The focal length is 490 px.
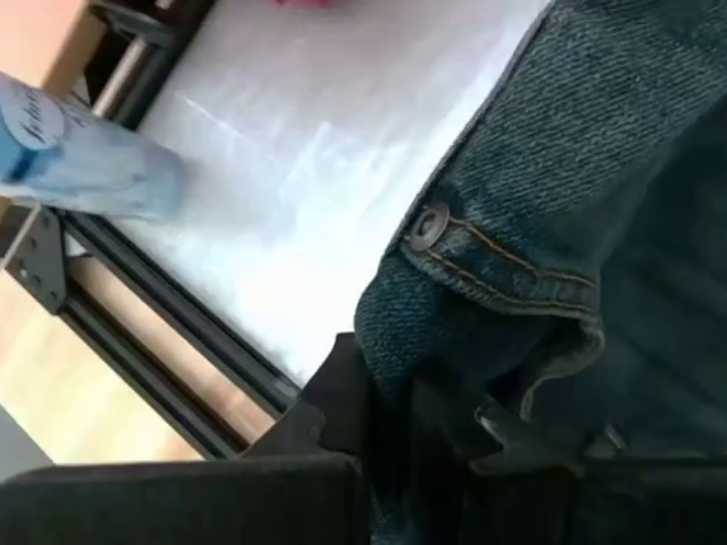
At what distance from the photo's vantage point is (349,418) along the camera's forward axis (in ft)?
0.224

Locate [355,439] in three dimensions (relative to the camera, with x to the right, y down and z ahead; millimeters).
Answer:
(-1, 22, 63)

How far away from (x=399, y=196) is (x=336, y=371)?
0.236 m

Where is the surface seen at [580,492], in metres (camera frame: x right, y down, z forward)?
(0.016, 0.016, 0.036)

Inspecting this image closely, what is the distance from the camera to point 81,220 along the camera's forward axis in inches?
13.88

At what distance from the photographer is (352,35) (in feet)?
1.053

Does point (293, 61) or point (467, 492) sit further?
point (293, 61)

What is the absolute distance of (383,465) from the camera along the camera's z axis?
9.1 cm

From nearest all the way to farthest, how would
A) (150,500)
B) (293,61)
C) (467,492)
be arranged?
(150,500) < (467,492) < (293,61)

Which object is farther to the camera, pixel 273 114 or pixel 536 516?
pixel 273 114

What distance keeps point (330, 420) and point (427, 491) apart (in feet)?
0.062

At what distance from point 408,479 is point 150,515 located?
0.186 feet

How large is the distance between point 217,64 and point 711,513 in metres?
0.371

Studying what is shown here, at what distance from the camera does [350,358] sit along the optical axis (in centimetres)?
9.2

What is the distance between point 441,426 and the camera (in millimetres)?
67

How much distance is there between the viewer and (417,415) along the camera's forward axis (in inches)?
2.98

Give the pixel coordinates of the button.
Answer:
(424, 227)

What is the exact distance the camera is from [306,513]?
35mm
